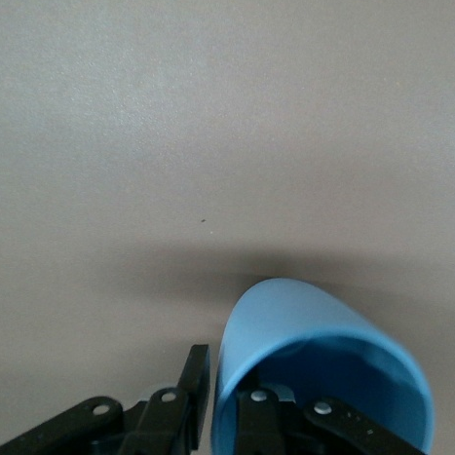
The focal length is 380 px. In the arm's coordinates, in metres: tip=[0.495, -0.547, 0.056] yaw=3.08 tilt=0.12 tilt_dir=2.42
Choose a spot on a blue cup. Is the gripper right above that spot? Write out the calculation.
Blue cup: at (328, 355)
Where the gripper would land: (222, 368)
Gap right in the picture ≈ 0.054 m
Gap up in the picture ≈ -0.009 m, after correcting for the viewing angle (in raw pixels, the point is above the landing spot)
Picture right, in the arm's axes = (cos(yaw), sin(yaw)) = (cos(3.08), sin(3.08)) = (-0.998, 0.062)
Picture up, in the arm's axes = (-sin(yaw), cos(yaw)) = (-0.062, -0.998)
Move = gap right × picture right + gap up × picture up = 0.054 × (-0.998, 0.062) + (-0.009) × (-0.062, -0.998) = (-0.053, 0.012) m
Target = tip + move = (0.495, -0.547) + (-0.053, 0.012) = (0.442, -0.535) m
Length of the move = √((-0.053)² + 0.012²) = 0.054 m
Lined up (within 0.02 m)? 0.054 ≥ 0.02, so no
